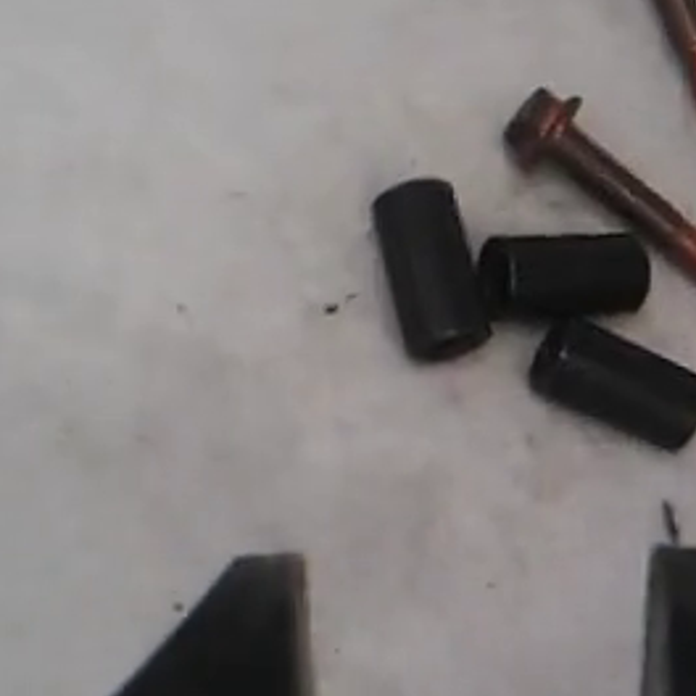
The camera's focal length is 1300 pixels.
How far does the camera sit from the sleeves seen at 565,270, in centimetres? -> 24 cm
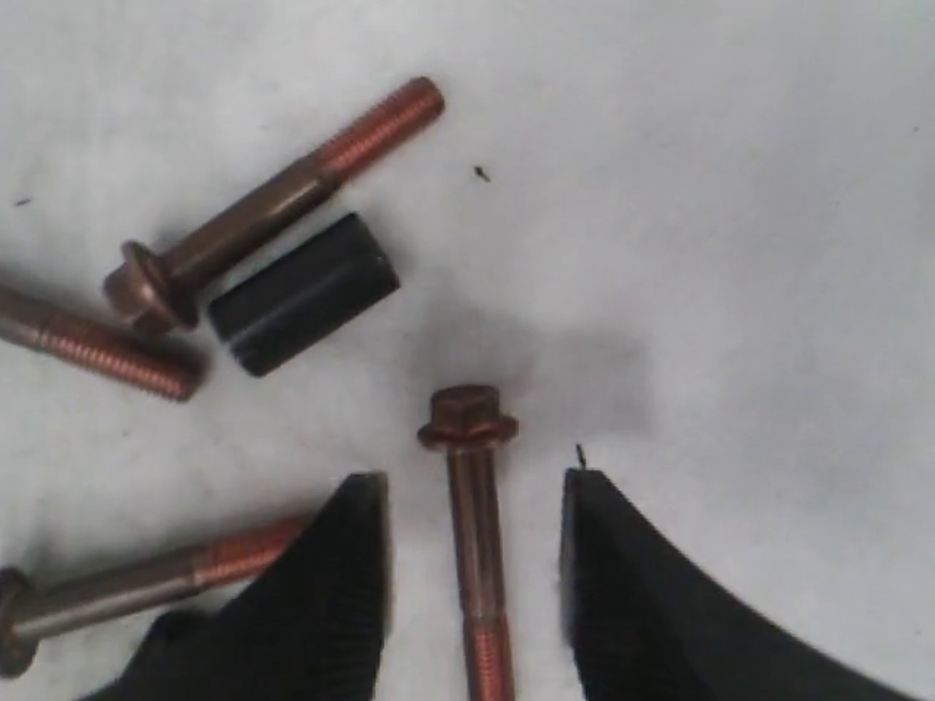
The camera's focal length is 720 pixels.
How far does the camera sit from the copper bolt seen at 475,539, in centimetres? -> 14 cm
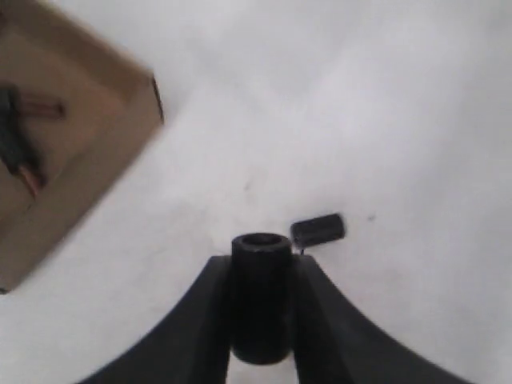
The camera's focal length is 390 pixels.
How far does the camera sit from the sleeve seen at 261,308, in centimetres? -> 10 cm
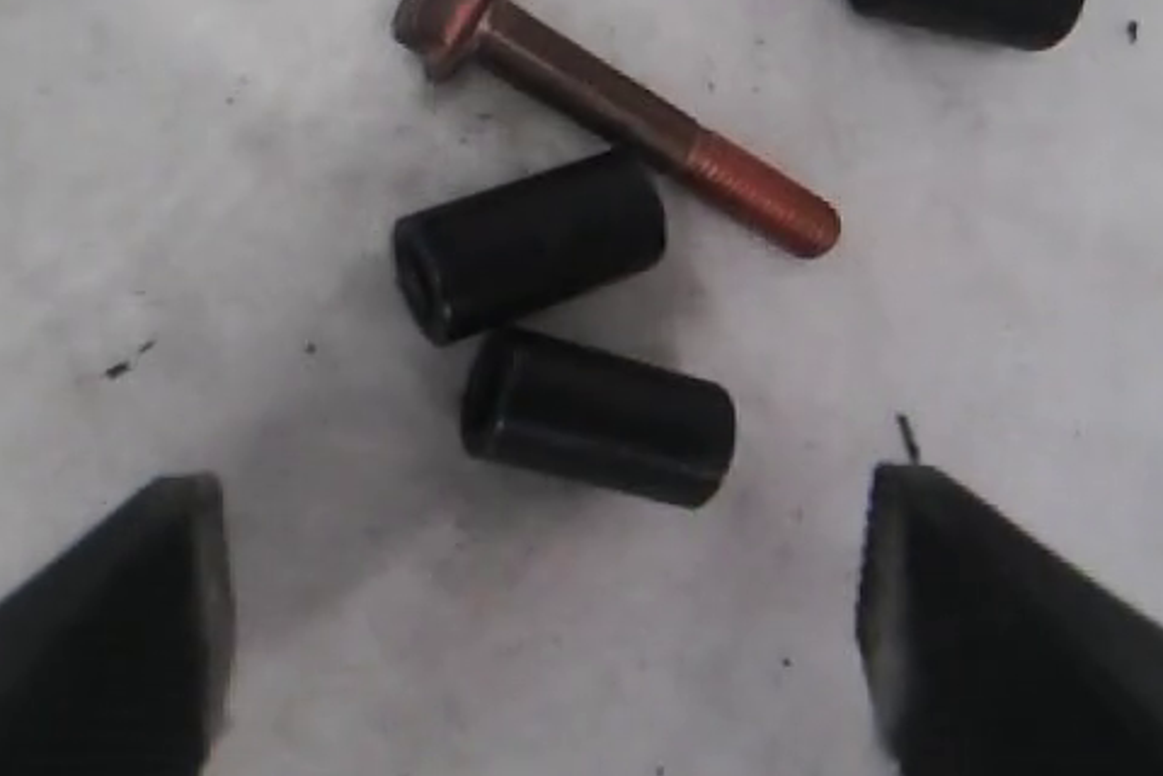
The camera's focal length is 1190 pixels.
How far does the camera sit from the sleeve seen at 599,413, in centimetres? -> 15 cm
